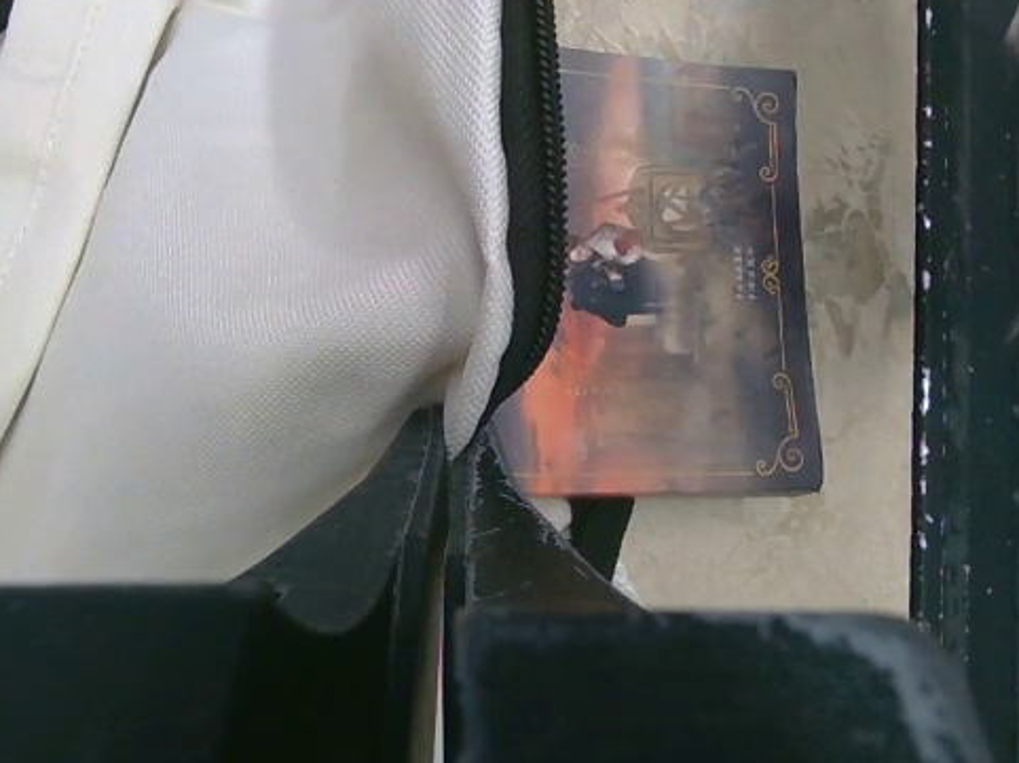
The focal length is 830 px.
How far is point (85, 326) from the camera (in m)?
0.22
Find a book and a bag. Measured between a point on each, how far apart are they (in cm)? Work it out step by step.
Book: at (671, 387), depth ≈ 26.2 cm
Bag: at (113, 197), depth ≈ 22.7 cm
Difference in the image plane ≈ 17.1 cm
Depth difference = 26.2 - 22.7 = 3.5 cm
Distance = sqrt(difference in the image plane^2 + depth difference^2) = sqrt(17.1^2 + 3.5^2) = 17.5 cm
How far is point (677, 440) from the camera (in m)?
0.26
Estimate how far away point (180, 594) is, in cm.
3.4
